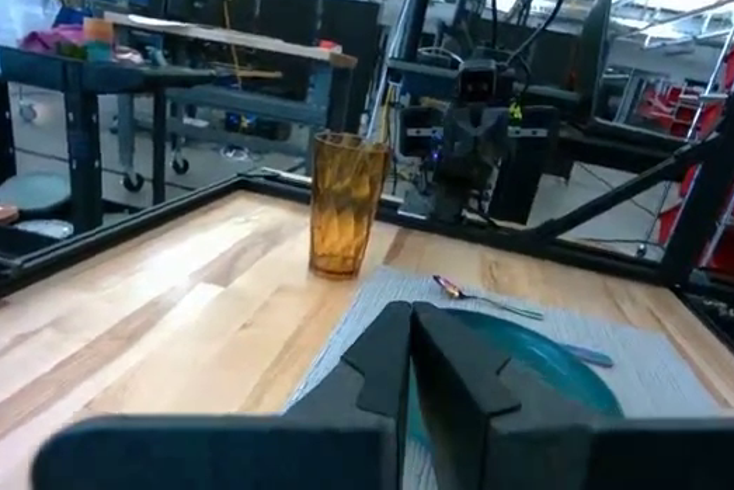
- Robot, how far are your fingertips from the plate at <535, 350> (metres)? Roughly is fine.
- 0.36 metres
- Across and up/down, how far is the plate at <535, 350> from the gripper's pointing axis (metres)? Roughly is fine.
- right: 0.15 metres; down: 0.19 metres
